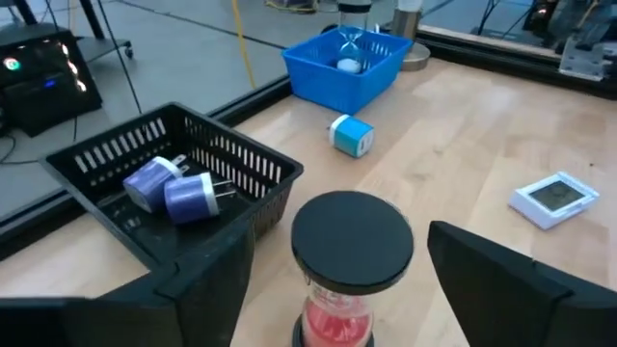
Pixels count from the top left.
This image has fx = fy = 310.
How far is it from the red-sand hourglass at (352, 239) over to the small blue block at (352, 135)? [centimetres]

19.6cm.

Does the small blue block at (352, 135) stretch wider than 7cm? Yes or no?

No.

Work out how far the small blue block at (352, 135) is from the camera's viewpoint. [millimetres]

297mm.

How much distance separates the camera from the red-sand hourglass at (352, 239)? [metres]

0.112m.

